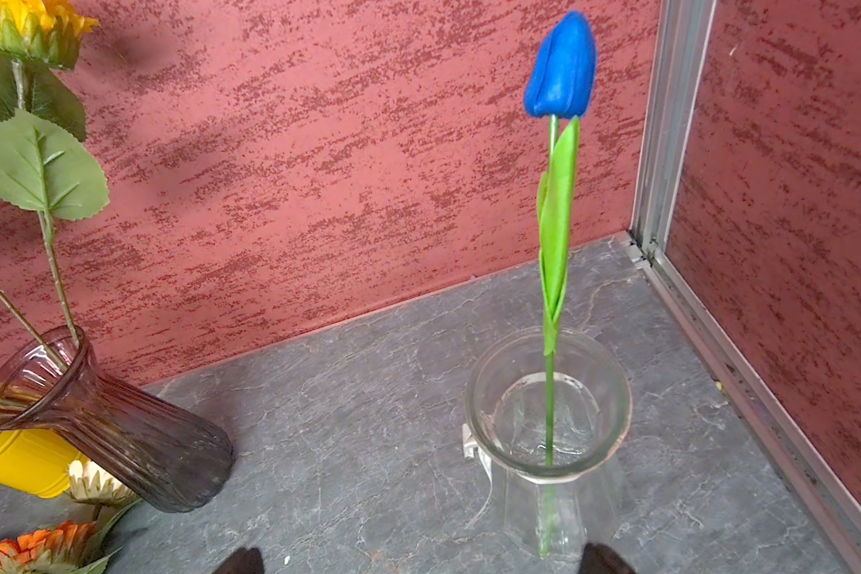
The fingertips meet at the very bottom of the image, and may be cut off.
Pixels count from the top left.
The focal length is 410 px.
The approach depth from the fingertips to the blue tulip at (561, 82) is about 16.9 centimeters.
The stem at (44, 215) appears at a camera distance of 31.1 centimeters.
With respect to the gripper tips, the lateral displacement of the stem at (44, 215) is 28.5 centimeters left.
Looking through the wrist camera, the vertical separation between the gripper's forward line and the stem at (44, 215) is 2.8 centimeters up.
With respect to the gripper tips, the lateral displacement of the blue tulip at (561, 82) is 7.0 centimeters right.
